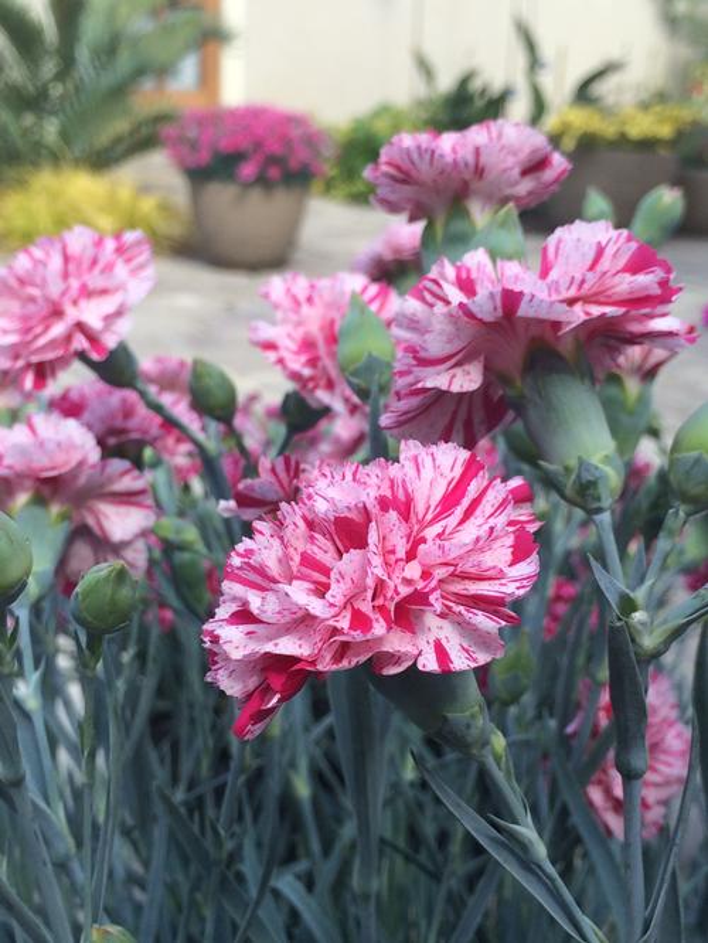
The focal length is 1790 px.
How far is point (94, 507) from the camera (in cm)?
45.8
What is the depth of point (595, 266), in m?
0.372
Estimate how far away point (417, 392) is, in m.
0.377
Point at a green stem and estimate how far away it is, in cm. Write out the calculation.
Pixel: (89, 796)
Edge pixels: (87, 940), (89, 669)
Size in the image = sqrt((89 - 87)^2 + (940 - 669)^2) = 271 px
True size: about 5.6 cm
Distance = focal length * true size / size in the image = 1790 * 5.6 / 271 = 37.0 cm
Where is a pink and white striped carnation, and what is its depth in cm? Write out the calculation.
Pixel: (373, 578)
Edge pixels: (211, 654), (528, 501)
Size in the image = sqrt((528 - 211)^2 + (654 - 501)^2) = 352 px
True size: about 6.5 cm
Distance = focal length * true size / size in the image = 1790 * 6.5 / 352 = 33.1 cm
